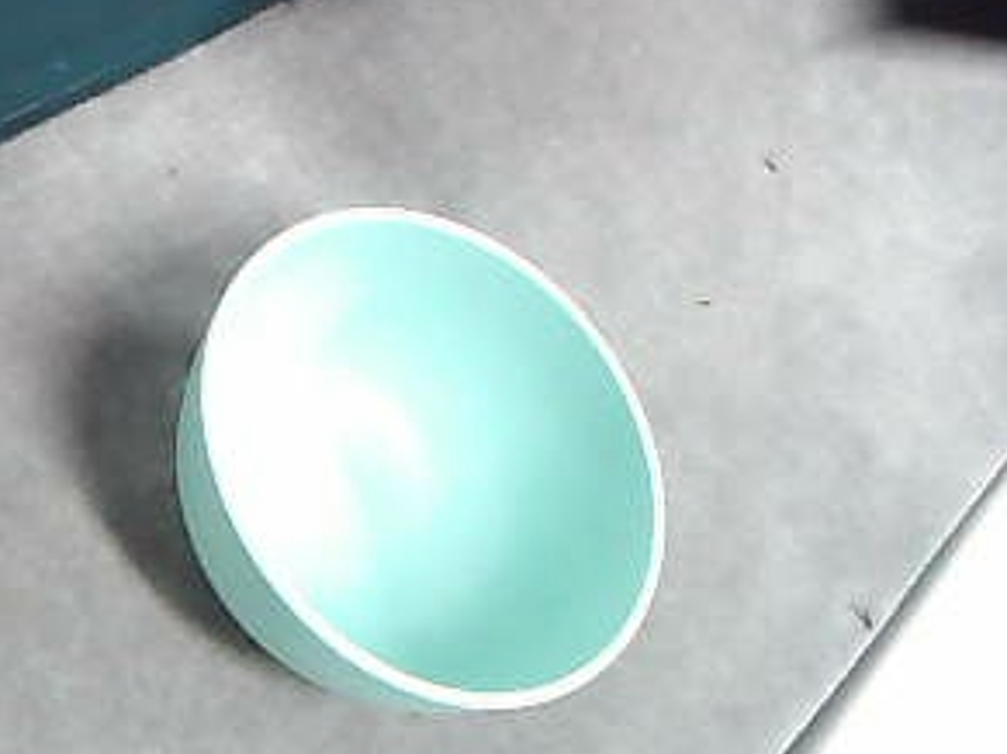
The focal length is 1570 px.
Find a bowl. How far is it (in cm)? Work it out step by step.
Position in the image: (423, 458)
Edge pixels: (174, 460), (659, 460)
Size in pixels = 659 - 174 = 485 px
Real size ~ 11.6 cm
Distance from the camera = focal length * real size / size in pixels = 1570 * 11.6 / 485 = 37.6 cm
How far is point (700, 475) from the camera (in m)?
0.466
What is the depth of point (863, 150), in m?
0.568
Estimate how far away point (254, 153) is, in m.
0.433
